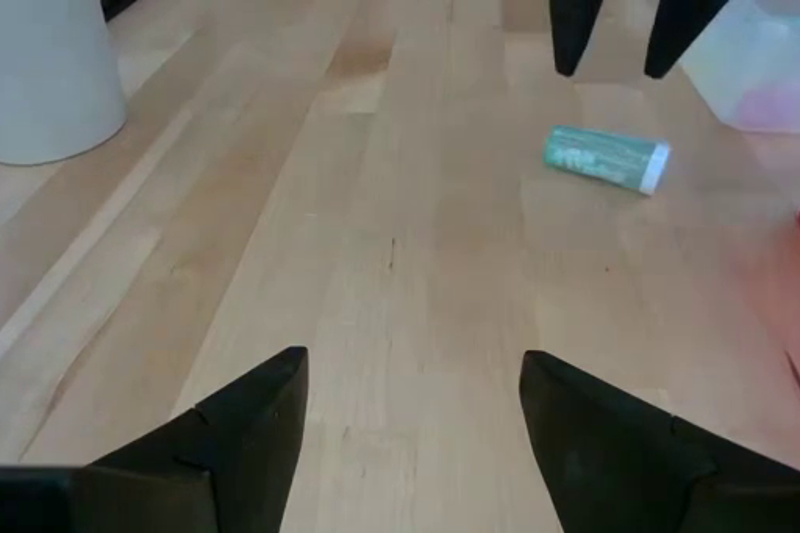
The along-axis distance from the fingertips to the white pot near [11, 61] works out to 20.1 cm.
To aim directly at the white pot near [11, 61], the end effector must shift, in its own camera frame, up.
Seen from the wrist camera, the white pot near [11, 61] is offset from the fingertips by 20.7 cm left.
